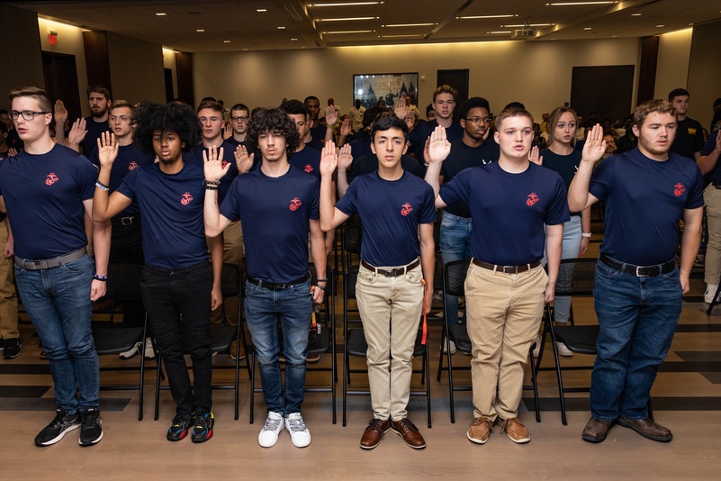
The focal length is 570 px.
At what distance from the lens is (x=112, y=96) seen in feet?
41.0

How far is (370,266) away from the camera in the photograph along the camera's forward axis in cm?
308

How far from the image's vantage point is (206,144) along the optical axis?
14.0 ft

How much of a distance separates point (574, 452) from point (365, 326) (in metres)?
1.34

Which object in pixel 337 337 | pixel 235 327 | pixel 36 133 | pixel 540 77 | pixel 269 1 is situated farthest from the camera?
pixel 540 77

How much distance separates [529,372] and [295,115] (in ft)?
8.43

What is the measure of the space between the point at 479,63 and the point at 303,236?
16.9m

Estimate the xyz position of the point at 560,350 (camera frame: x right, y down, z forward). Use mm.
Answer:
(1540, 851, 4525)

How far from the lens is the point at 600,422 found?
3367mm

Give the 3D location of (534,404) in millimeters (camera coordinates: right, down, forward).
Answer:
(1107, 1050, 3739)

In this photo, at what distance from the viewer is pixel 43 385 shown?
13.0 ft

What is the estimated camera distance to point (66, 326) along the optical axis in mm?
3198

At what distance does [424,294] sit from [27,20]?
9.66 meters

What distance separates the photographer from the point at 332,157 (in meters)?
3.06

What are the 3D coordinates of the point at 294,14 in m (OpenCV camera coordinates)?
(-1.25, -4.28, 10.80)

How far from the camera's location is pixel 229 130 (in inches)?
337

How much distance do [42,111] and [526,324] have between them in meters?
2.83

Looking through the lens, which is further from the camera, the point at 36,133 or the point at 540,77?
the point at 540,77

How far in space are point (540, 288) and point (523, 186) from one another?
1.83 ft

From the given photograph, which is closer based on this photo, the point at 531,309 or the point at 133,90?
the point at 531,309

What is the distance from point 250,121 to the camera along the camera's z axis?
313 centimetres

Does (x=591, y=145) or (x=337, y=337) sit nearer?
(x=591, y=145)

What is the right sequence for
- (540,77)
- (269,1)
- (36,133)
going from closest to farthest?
(36,133) < (269,1) < (540,77)
